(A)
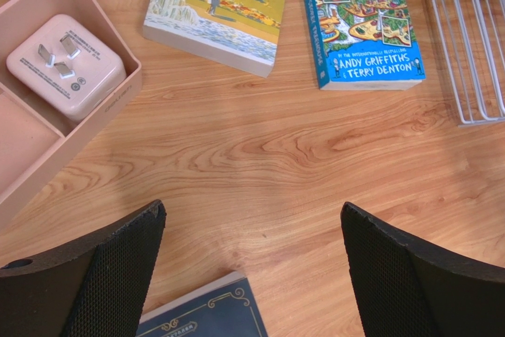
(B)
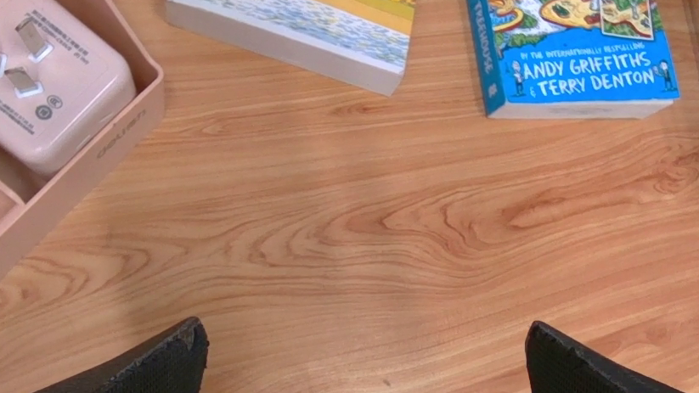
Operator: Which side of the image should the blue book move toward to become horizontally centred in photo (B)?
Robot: left
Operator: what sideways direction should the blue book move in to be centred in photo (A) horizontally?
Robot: left
